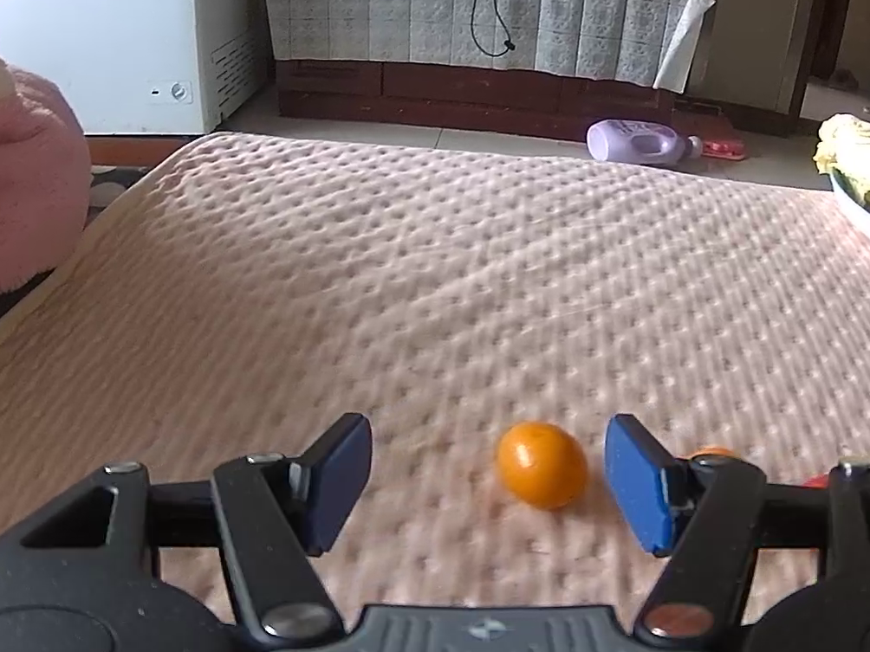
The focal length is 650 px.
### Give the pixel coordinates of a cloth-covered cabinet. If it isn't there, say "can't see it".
<482, 11>

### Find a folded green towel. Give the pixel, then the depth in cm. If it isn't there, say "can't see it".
can't see it

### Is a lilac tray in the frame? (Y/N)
N

